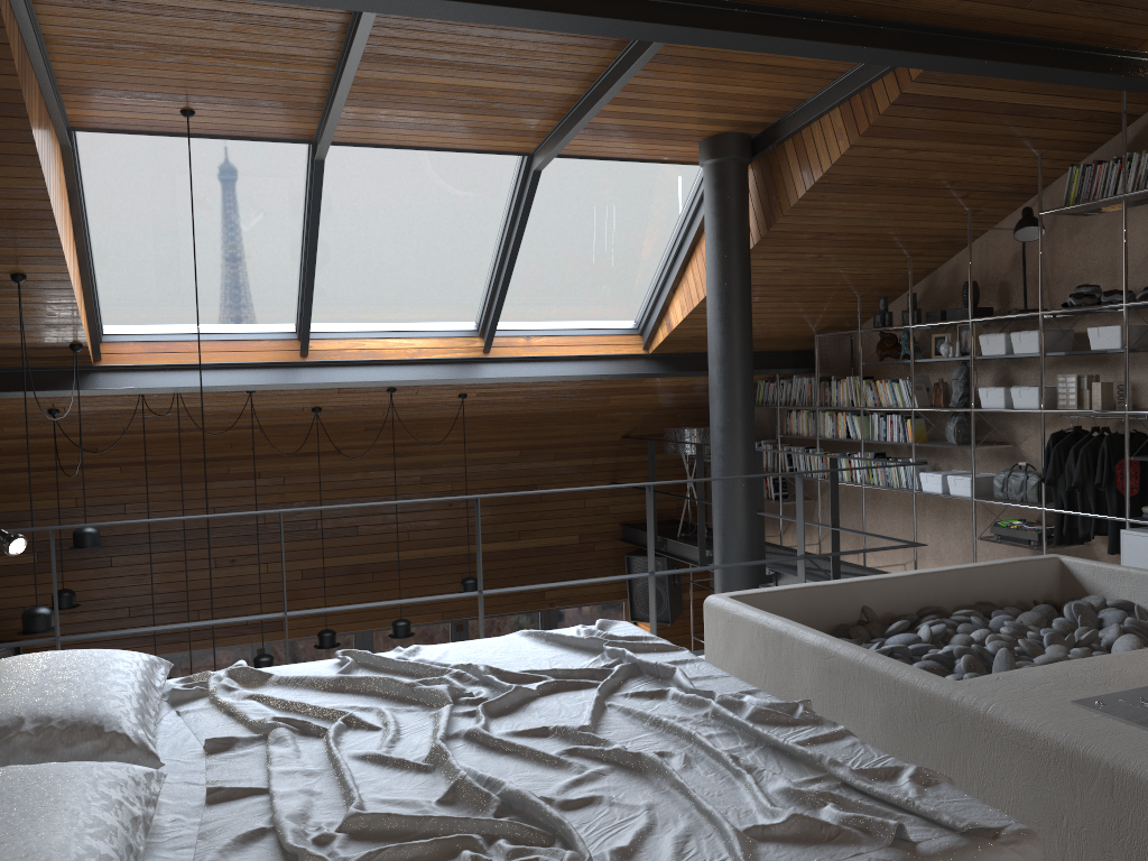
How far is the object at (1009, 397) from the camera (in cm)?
628.9
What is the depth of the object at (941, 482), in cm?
683.8
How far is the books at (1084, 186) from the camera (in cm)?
564.7
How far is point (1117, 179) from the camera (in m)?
5.389
